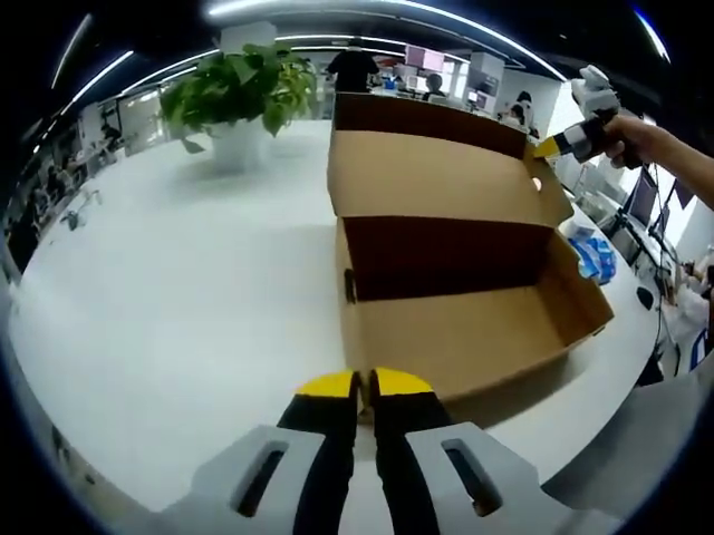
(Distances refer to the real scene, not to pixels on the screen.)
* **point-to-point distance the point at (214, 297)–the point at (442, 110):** 0.36 m
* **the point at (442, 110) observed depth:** 0.24 m
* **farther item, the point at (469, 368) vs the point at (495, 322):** the point at (495, 322)
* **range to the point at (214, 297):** 0.23 m
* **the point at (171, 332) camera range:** 0.18 m
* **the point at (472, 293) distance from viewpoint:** 0.25 m
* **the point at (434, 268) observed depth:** 0.24 m
